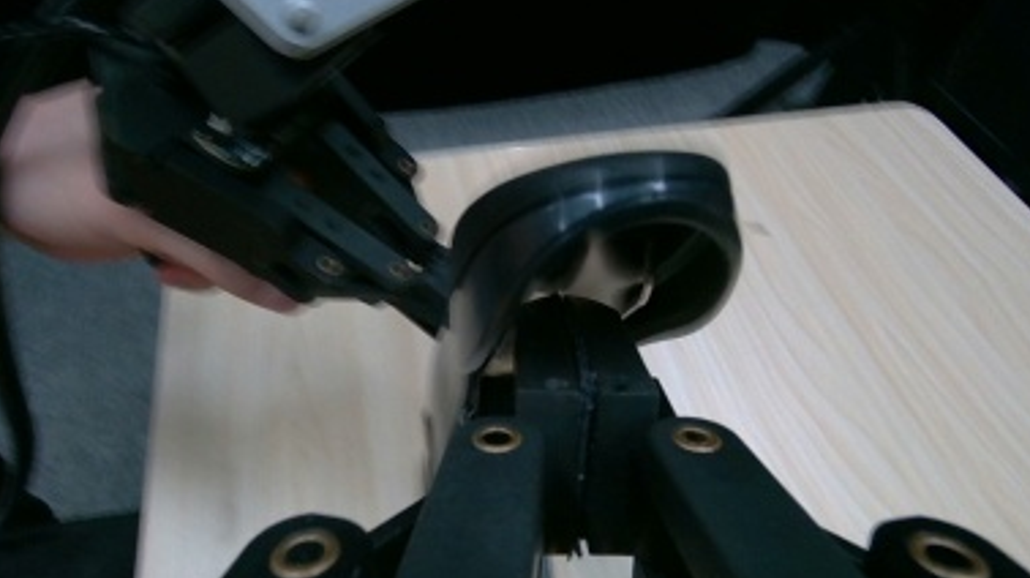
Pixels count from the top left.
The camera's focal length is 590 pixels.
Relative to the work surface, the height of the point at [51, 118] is 16.4 cm.
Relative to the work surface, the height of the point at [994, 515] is 0.0 cm.
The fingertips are 19.5 cm off the work surface.
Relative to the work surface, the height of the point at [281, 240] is 16.1 cm.
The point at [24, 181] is 15.2 cm above the work surface.
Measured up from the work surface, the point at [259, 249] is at 15.6 cm.
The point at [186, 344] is 0.0 cm above the work surface.
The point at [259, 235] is 16.1 cm above the work surface.
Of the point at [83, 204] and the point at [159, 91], the point at [159, 91] is higher.
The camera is 29.1 cm above the work surface.
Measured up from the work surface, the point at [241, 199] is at 17.0 cm.
